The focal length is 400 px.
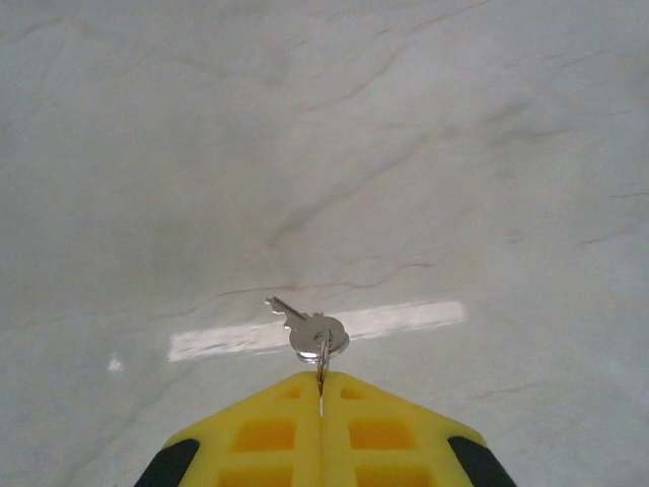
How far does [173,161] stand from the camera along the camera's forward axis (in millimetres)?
122

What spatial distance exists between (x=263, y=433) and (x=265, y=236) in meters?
0.07

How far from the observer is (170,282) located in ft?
0.43

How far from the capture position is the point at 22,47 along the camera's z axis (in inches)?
4.24

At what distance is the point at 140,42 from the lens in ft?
0.37

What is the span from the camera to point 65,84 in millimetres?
112

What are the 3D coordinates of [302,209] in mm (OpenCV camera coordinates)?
(-5, -12, 134)

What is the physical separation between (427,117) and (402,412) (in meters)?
0.10

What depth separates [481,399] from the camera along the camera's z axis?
0.552 feet

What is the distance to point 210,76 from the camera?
11.9cm

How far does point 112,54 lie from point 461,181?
120mm

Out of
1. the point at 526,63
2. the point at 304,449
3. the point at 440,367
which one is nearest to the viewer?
the point at 304,449

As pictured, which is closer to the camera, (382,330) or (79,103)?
(79,103)

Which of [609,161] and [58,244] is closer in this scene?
[58,244]

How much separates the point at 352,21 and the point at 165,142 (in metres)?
0.07

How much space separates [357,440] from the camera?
0.07 m

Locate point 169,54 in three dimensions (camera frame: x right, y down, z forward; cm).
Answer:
(-4.4, -5.6, 11.6)
